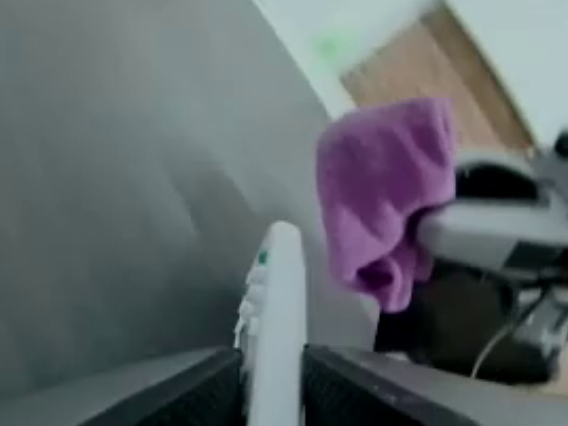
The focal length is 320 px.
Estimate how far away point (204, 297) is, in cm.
15.0
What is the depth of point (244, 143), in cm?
27.8
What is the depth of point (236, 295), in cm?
17.0
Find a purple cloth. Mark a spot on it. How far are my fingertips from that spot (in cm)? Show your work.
Where the fingertips would meet: at (287, 340), depth ≈ 11.0 cm
Purple cloth: at (382, 164), depth ≈ 13.4 cm
Ahead = object depth − fingertip depth = 13.4 − 11.0 = 2.4 cm
Right of the fingertips ≈ 4.3 cm
Down from the fingertips ≈ -6.6 cm
Straight-line distance = √(ahead² + right² + down²) = √(2.4² + 4.3² + (-6.6)²) = 8.2 cm
